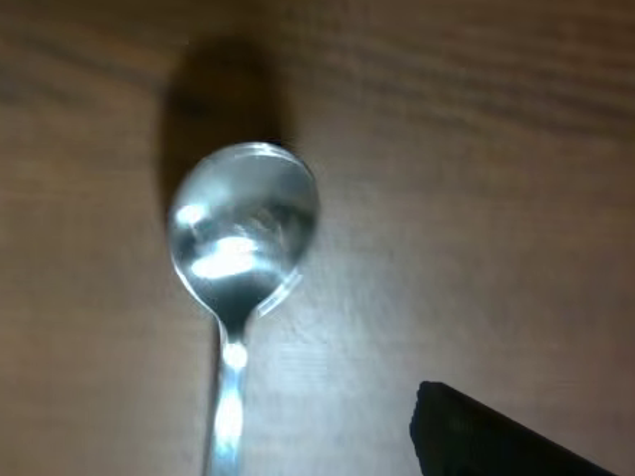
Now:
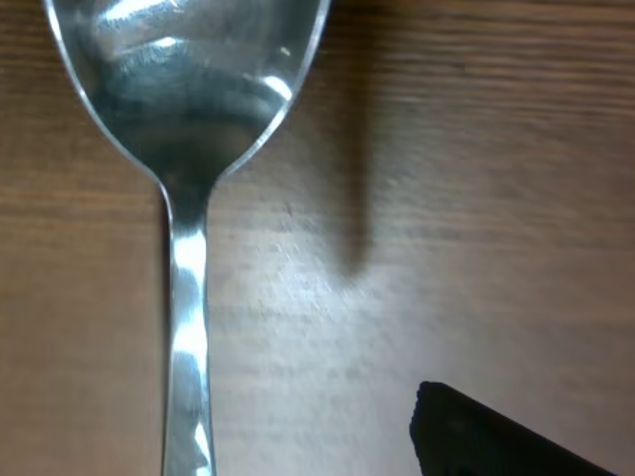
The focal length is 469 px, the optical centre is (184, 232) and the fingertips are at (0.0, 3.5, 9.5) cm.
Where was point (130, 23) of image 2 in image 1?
[211, 235]
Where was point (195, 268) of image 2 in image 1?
[235, 367]
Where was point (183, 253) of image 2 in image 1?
[228, 357]
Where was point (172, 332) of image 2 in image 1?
[215, 408]
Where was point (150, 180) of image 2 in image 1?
[210, 313]
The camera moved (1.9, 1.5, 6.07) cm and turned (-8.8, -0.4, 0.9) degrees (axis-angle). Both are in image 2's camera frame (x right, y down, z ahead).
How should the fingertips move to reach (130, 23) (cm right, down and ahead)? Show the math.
Same point in image 1: (211, 235)
Lens distortion: small
Corrected for the turn = (211, 235) rotated by (8.8, 0.4, -0.9) degrees = (214, 162)
Disparity in y = 162 − 23 = 139 px
Pixels from centre = 162 − 232 = -70 px
Depth = (focal length × move down − pixels from centre × move ahead) ÷ disparity = (469 × 1.5 − (-70) × 6.07) ÷ 139 = (703.5 − (-424.9)) ÷ 139 = 1128.4 ÷ 139 = 8.1 cm
Right of the camera = (x − centre x) × depth ÷ focal length = (130 − 184) × 8.1 ÷ 469 = -0.9 cm
Down from the camera = (y − centre y) × depth ÷ focal length = (23 − 232) × 8.1 ÷ 469 = -3.6 cm
Offset = (right, down, depth) − fingertips = (-0.9, -3.6, 8.1) − (0.0, 3.5, 9.5) = (-0.9, -7.1, -1.4) cm
Between the fingers? no
